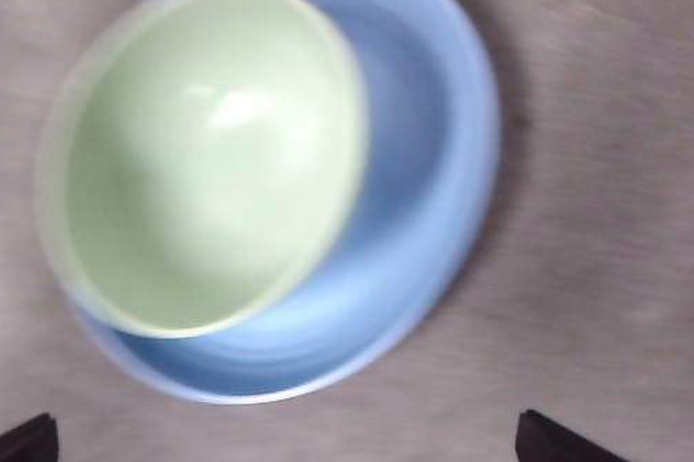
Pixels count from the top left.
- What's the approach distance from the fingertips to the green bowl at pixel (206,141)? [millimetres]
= 182
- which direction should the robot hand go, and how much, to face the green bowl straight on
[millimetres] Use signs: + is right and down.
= (-37, -29)
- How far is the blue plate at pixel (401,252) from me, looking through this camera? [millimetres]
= 256
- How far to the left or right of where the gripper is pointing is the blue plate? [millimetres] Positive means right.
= 46
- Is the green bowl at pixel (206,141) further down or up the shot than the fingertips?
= up
